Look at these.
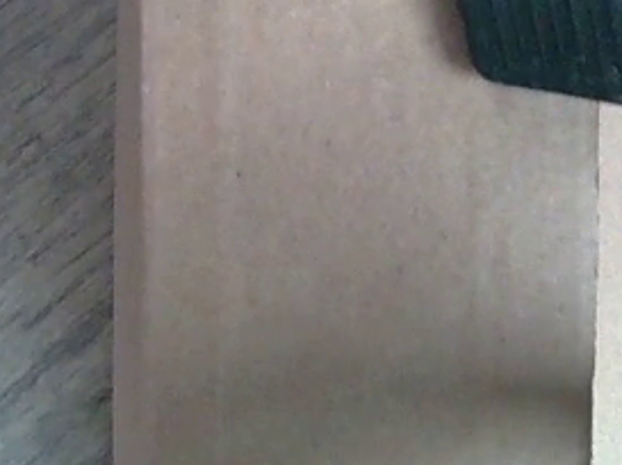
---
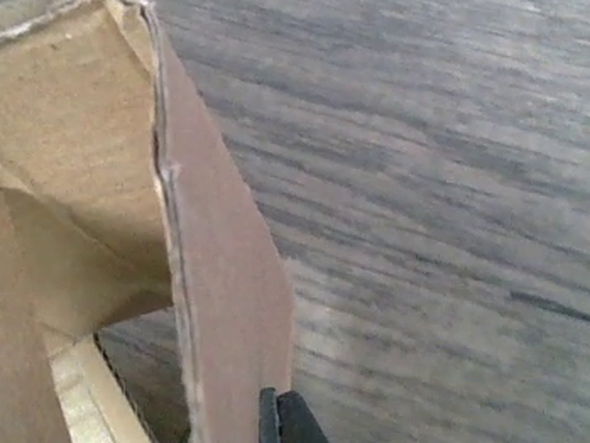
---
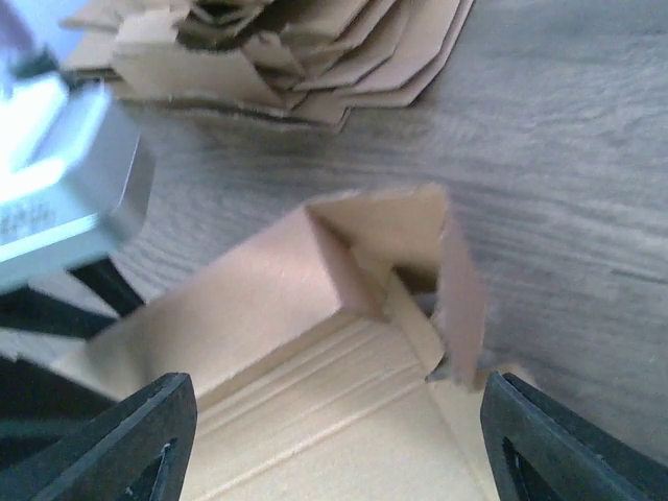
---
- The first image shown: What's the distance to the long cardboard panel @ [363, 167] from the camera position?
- 9cm.
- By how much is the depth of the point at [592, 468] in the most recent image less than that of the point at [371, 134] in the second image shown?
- 10cm.
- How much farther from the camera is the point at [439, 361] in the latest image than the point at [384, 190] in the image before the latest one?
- 5cm.
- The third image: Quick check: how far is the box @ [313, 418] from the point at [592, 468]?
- 17cm.
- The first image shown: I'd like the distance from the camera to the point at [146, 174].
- 9cm.
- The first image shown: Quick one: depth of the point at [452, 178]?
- 9cm.
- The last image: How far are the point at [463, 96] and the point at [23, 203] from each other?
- 26cm.
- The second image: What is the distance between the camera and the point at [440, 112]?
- 16cm.
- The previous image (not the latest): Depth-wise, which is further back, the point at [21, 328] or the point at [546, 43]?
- The point at [546, 43].
